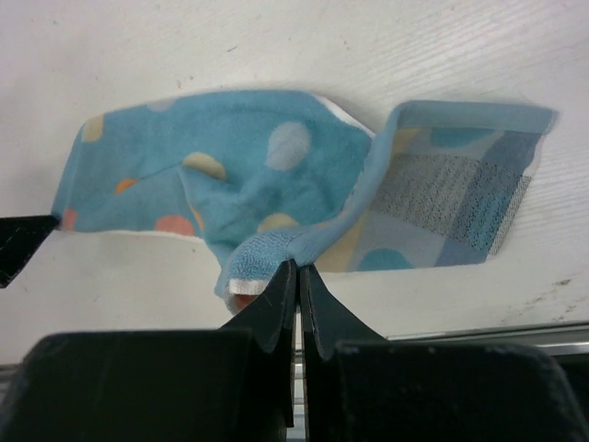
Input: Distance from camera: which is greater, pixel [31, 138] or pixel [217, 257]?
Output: pixel [31, 138]
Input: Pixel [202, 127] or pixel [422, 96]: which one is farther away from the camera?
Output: pixel [202, 127]
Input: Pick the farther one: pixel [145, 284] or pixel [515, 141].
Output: pixel [145, 284]
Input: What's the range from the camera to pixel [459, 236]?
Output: 26.7 centimetres
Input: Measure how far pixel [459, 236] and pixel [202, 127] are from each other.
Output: 23.1 centimetres
